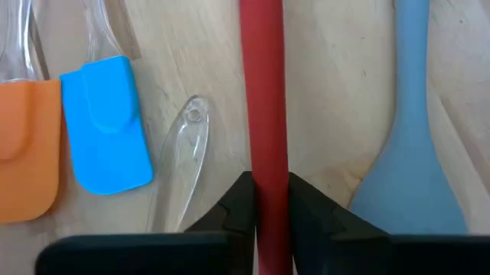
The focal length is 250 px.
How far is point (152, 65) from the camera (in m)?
0.109
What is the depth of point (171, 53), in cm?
11.0
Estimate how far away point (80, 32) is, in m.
0.109
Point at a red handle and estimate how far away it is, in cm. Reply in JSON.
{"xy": [261, 11], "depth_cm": 7.9}
